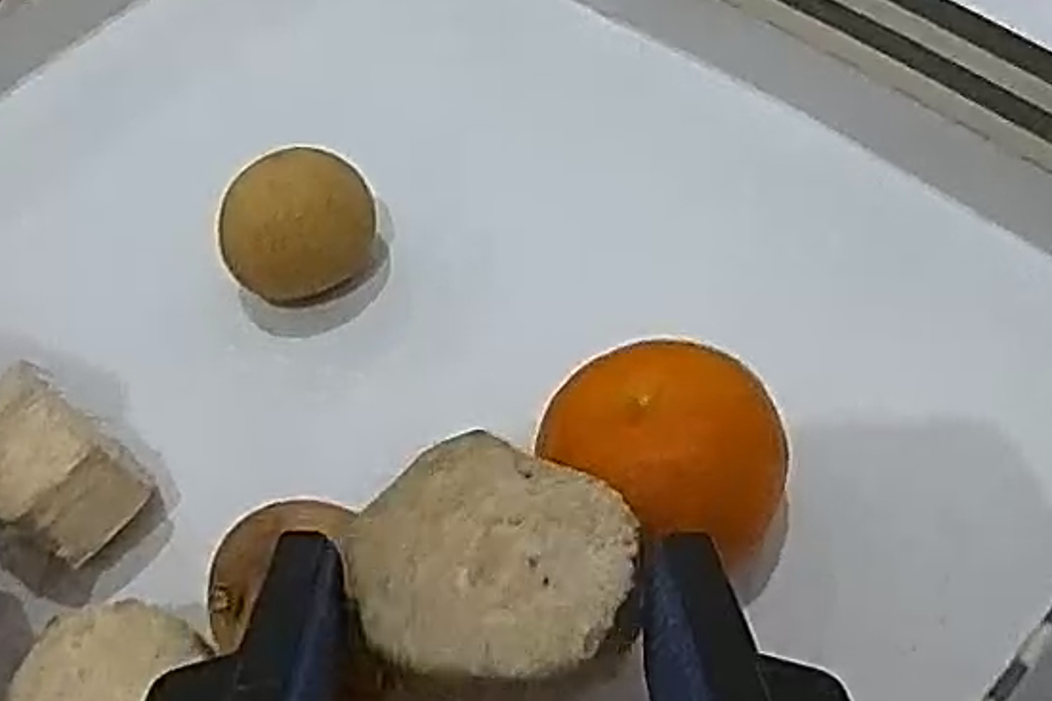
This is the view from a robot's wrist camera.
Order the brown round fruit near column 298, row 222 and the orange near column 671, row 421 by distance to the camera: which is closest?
The orange.

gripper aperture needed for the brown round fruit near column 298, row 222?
2.6cm or so.

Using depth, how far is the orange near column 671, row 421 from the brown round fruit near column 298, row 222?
My estimate is 7.0cm.

